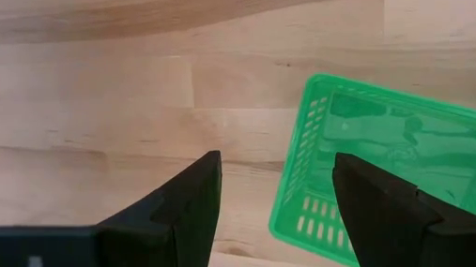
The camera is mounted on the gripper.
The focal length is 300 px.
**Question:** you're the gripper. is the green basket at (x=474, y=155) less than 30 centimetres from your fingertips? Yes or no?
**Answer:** yes

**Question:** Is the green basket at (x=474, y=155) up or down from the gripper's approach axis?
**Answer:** down

